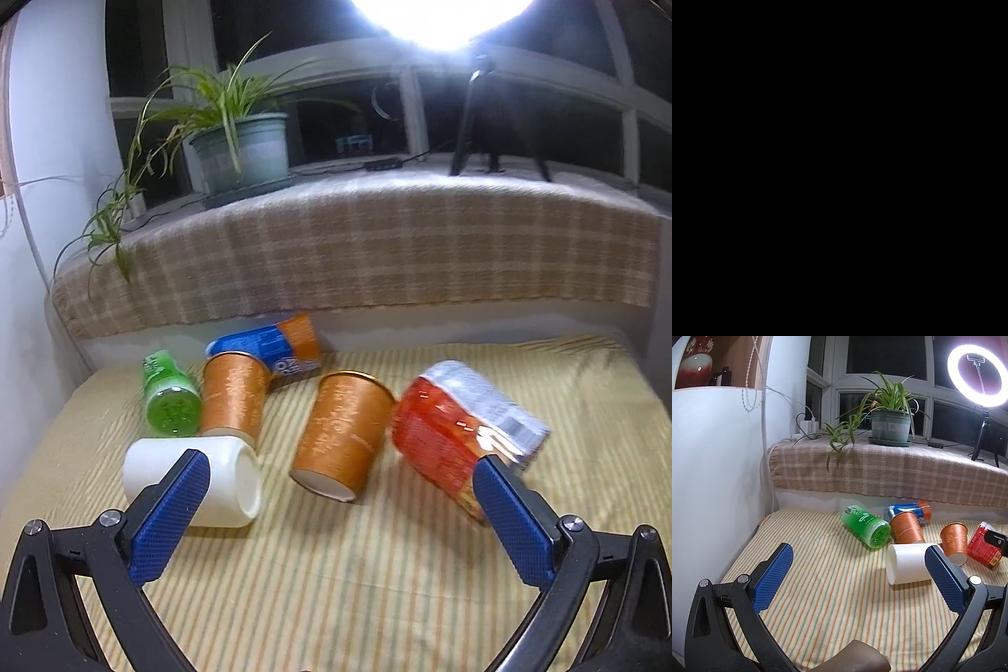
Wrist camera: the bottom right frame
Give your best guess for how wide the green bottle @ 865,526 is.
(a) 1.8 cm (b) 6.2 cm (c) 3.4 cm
(b)
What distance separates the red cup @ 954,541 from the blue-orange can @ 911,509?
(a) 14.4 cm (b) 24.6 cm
(a)
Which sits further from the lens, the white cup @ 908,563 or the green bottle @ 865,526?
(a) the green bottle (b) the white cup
(a)
